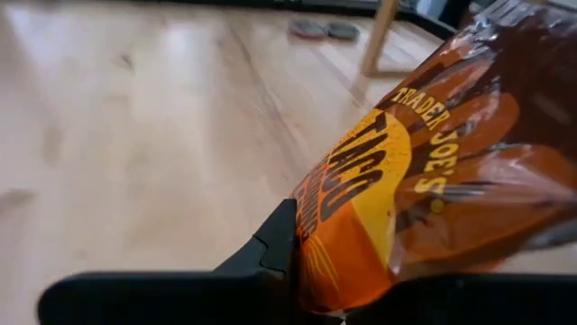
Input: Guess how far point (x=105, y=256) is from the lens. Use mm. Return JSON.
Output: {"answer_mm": 146}
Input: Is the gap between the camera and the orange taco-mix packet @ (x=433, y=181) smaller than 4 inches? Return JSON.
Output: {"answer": true}
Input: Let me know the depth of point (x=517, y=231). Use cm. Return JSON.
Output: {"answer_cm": 4.2}
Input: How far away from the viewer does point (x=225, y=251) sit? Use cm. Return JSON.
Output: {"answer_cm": 15.9}
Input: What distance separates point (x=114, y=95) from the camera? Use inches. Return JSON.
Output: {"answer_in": 9.9}
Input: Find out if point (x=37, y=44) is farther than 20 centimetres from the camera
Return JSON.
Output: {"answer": true}
